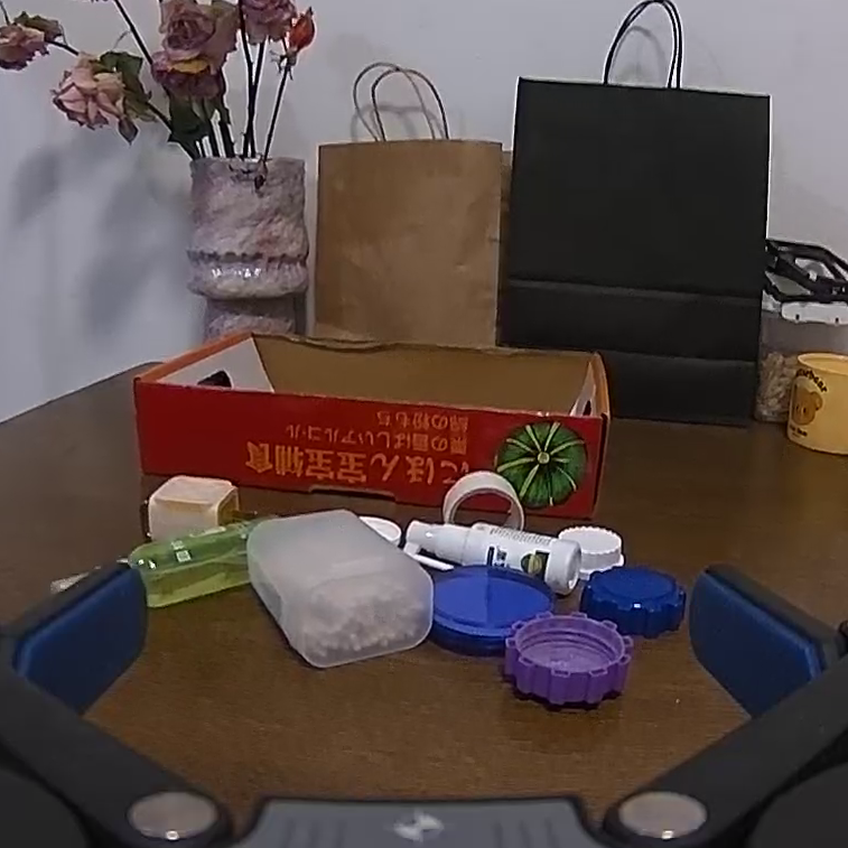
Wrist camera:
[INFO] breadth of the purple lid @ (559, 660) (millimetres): 52
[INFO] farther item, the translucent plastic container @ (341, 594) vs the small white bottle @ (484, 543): small white bottle
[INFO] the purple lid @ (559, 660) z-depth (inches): 12.8
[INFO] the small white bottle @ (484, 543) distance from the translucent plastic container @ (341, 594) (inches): 4.4
